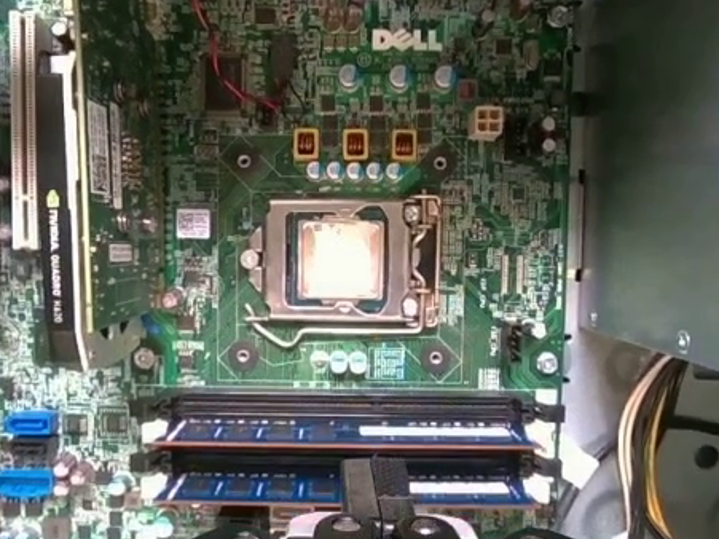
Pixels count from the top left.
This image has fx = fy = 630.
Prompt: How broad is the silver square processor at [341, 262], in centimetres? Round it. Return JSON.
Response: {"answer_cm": 3}

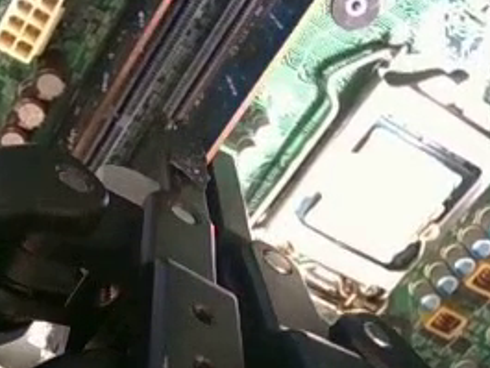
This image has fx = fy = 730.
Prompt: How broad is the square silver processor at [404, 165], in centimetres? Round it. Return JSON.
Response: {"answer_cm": 6}

